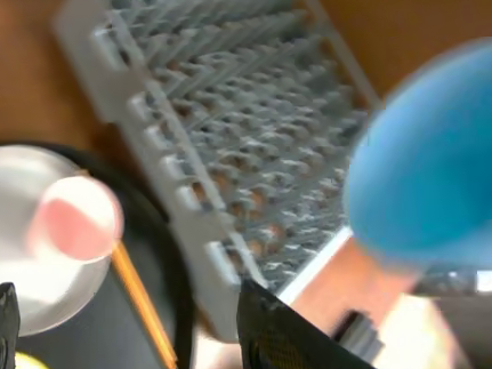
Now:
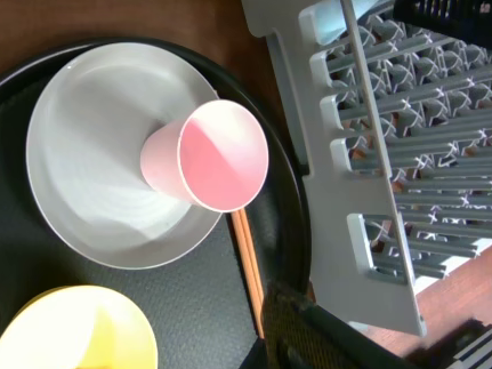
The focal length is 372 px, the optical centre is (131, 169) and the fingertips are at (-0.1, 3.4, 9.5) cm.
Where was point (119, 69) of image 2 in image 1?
out of view
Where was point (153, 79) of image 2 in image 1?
[25, 171]
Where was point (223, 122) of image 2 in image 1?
[77, 193]
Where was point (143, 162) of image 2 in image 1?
[28, 239]
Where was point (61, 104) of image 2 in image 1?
out of view
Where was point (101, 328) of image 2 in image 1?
out of view
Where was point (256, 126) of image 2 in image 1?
[106, 189]
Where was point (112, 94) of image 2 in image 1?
out of view
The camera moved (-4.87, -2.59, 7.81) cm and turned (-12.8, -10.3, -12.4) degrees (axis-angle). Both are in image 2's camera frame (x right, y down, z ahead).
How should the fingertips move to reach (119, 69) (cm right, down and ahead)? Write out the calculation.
In image 1: out of view, so can't triangulate
Estimated depth ≈ 32.0 cm
Right of the camera = (x - centre x) × depth / focal length = (119 - 131) × 32.0 / 372 = -1.0 cm
Down from the camera = (y - centre y) × depth / focal length = (69 - 169) × 32.0 / 372 = -8.6 cm
From the fingertips = (right, down, depth) - fingertips = (-1.0, -8.6, 32.0) - (-0.1, 3.4, 9.5) = (-0.9, -12.0, 22.5) cm
Between the fingers? no
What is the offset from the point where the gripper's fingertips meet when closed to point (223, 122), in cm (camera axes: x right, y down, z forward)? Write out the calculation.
In image 1: (77, 193)
Lens distortion: small
Corrected for the turn = (77, 193) rotated by (12.8, 10.3, 12.4) degrees = (149, 105)
Disparity in x = 149 - 223 = -74 px
Pixels from centre = 149 - 131 = 18 px
Depth = (focal length × move right - pixels from centre × move ahead) / disparity = (372 × (-4.87) - 18 × 7.81) / (-74) = (-1811.64 - 140.58) / (-74) = -1952.22 / (-74) = 26.4 cm
Right of the camera = (x - centre x) × depth / focal length = (223 - 131) × 26.4 / 372 = 6.5 cm
Down from the camera = (y - centre y) × depth / focal length = (122 - 169) × 26.4 / 372 = -3.3 cm
From the fingertips = (right, down, depth) - fingertips = (6.5, -3.3, 26.4) - (-0.1, 3.4, 9.5) = (6.6, -6.7, 16.9) cm
Between the fingers? no
